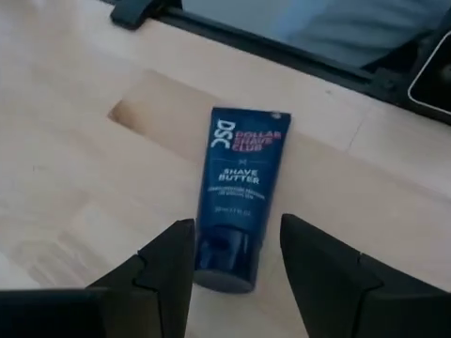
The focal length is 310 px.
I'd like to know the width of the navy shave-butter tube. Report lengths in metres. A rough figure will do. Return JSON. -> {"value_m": 0.03}
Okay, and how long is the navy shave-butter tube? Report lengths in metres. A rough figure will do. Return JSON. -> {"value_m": 0.09}
